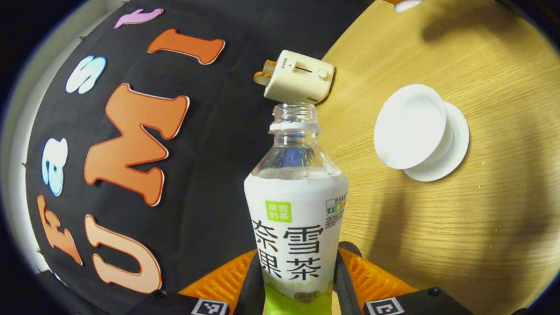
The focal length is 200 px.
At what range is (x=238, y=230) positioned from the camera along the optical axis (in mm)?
522

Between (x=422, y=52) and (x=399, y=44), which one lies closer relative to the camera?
(x=422, y=52)

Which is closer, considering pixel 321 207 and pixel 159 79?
pixel 321 207

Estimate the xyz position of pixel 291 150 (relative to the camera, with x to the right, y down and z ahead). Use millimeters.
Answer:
(6, -4, 97)

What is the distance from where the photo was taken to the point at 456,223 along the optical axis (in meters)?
0.097

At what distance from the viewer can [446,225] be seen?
10.5 cm

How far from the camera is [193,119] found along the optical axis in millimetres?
545

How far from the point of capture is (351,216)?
24.3cm

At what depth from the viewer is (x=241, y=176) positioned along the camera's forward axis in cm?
55.9

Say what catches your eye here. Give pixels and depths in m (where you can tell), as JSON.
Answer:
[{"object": "cup", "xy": [415, 126]}, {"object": "bottle", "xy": [295, 233], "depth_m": 0.083}, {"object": "lid", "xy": [412, 2]}, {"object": "table", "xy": [506, 84]}]

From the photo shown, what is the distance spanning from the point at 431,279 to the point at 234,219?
19.97 inches

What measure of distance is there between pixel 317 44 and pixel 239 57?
0.305 meters

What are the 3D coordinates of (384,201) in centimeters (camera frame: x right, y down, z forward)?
(11.4, 5.4, 19.0)

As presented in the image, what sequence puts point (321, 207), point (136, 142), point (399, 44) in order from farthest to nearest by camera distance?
point (136, 142) > point (399, 44) > point (321, 207)

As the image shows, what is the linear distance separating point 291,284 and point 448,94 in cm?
22.1

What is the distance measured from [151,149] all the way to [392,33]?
2.111 ft

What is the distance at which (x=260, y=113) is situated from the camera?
2.048 ft

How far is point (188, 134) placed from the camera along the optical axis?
0.530m
